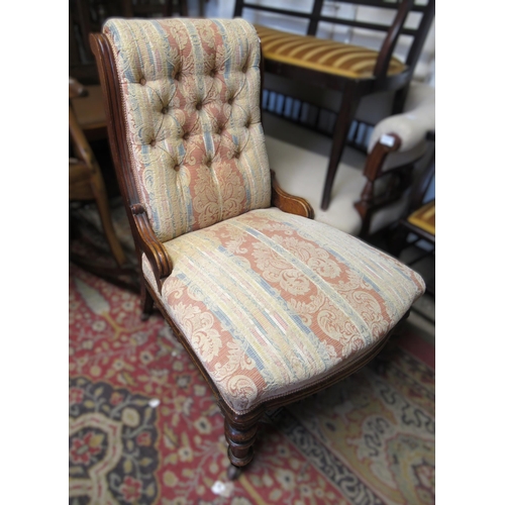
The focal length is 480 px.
**Question:** Need the bigger of the tufted backrest at (191, 119) and the walnut chair frame at (163, 270).
**Answer:** walnut chair frame

**Question:** What's the physical length of the cream seat cushion at (280, 301)? [centimetres]
**Answer:** 55.1

**Question:** How big is the yellow striped upholstered seat at (321, 54) along its longest side? [centimetres]
**Answer:** 42.2

